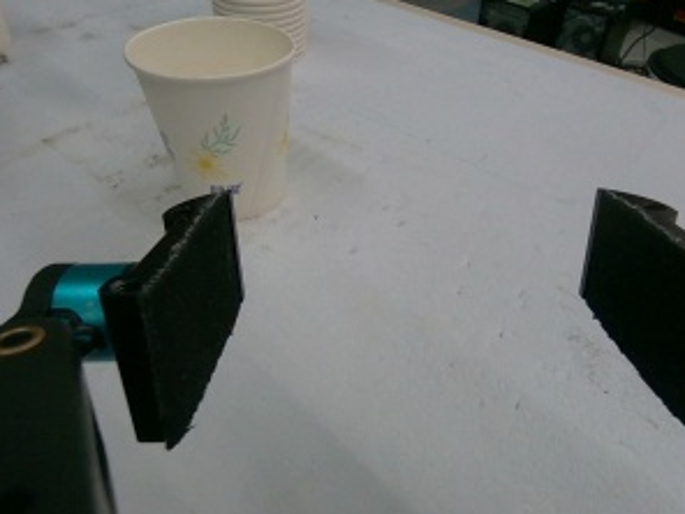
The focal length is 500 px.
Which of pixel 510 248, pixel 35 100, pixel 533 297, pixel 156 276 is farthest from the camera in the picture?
pixel 35 100

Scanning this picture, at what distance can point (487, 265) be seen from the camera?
0.240m

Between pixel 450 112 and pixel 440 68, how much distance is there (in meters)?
0.075

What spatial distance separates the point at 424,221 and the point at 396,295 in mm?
55

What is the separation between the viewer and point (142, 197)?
0.902 ft

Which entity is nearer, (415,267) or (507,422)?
(507,422)

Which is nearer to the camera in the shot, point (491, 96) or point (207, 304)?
point (207, 304)

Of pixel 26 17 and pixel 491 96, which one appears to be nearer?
pixel 491 96

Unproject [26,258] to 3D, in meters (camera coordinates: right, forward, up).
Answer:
(-0.146, 0.241, 0.000)

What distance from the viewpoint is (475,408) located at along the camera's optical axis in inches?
7.30

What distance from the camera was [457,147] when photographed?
0.318m

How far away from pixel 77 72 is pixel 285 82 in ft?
0.789

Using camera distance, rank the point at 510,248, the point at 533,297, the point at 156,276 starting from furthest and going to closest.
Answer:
the point at 510,248
the point at 533,297
the point at 156,276

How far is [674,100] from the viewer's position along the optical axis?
371 millimetres

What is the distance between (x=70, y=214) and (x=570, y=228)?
26.1cm

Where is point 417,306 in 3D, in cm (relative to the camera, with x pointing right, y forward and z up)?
(3.4, 22.1, -2.2)

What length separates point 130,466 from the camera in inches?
6.72

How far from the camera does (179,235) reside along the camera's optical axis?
0.298ft

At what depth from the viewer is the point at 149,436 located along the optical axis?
81 millimetres

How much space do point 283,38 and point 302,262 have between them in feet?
0.350

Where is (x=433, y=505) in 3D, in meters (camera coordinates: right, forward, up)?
(0.030, 0.161, -0.080)

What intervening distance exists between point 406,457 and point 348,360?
0.044m

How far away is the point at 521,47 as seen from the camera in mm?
443
